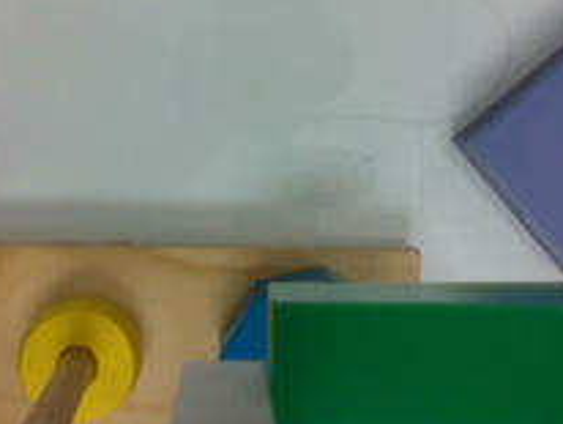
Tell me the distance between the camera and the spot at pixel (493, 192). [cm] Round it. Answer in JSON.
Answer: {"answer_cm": 37}
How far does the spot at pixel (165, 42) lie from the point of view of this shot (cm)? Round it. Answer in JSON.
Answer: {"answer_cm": 35}
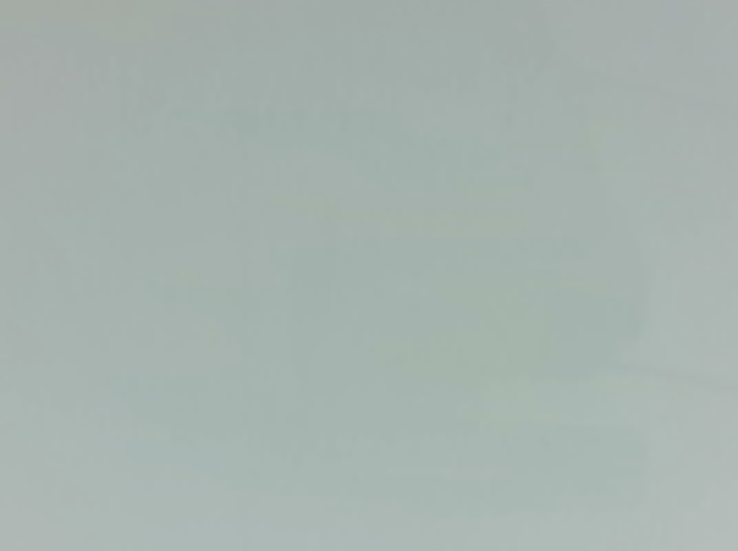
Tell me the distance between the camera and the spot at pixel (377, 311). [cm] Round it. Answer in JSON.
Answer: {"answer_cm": 40}
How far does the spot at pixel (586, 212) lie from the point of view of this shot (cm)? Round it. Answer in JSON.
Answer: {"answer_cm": 41}
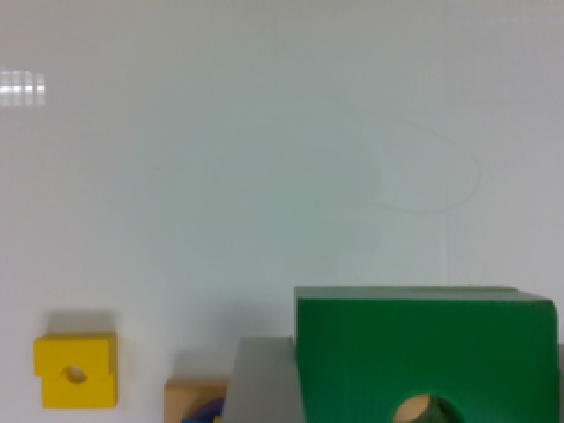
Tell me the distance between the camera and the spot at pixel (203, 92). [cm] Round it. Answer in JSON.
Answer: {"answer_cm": 37}
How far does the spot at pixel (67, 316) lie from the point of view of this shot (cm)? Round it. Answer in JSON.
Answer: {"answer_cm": 37}
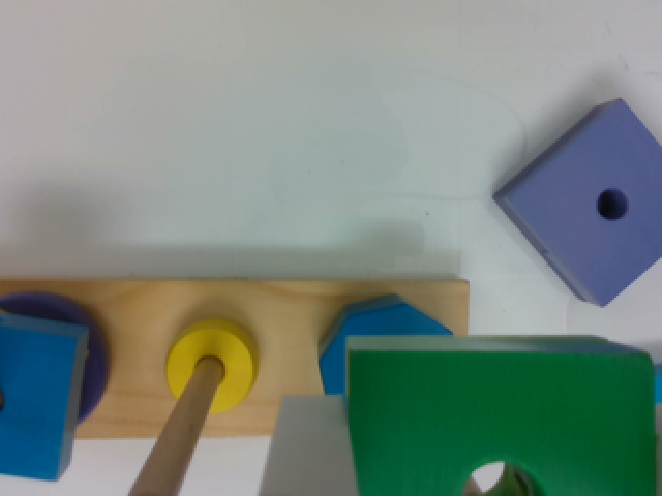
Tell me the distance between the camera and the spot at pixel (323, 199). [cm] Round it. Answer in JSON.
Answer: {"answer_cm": 36}
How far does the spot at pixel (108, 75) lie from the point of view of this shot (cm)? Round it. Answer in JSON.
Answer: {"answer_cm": 34}
